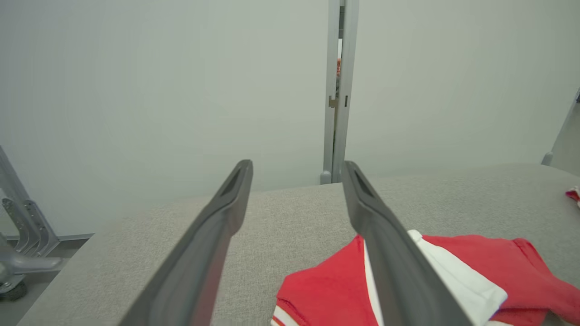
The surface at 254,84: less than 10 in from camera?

No

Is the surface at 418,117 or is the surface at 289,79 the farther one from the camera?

surface at 418,117

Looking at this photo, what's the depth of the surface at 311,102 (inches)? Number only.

26.6

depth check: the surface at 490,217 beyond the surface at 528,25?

No

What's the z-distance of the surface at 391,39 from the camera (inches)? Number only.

24.8

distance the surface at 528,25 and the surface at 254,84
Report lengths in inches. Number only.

35.7

